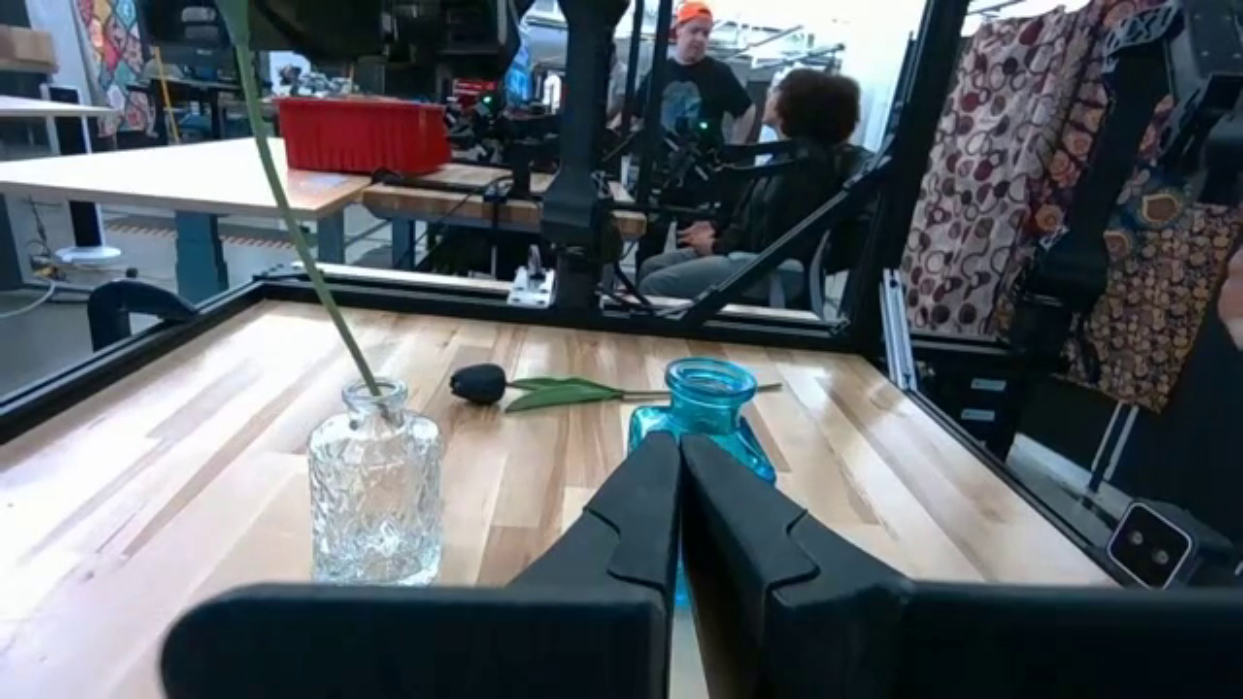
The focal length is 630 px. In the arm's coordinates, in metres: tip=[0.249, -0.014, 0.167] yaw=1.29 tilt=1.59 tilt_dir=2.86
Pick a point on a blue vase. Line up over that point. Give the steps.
Blue vase: at (709, 385)
Where the gripper would land: below the picture
Error right in the picture: about 0.036 m
Error up in the picture: about 0.184 m
Picture right, in the arm's axes = (cos(yaw), sin(yaw)) = (cos(1.29), sin(1.29)) = (0.277, 0.961)
Picture up, in the arm's axes = (-sin(yaw), cos(yaw)) = (-0.961, 0.277)
Move = error right * picture right + error up * picture up = 0.036 * (0.277, 0.961) + 0.184 * (-0.961, 0.277) = (-0.167, 0.086) m
Target = tip + move = (0.249, -0.014) + (-0.167, 0.086) = (0.082, 0.072) m
Length of the move = sqrt((-0.167)^2 + 0.086^2) = 0.188 m
Lined up already (within 0.02 m)? 0.188 >= 0.02, so no
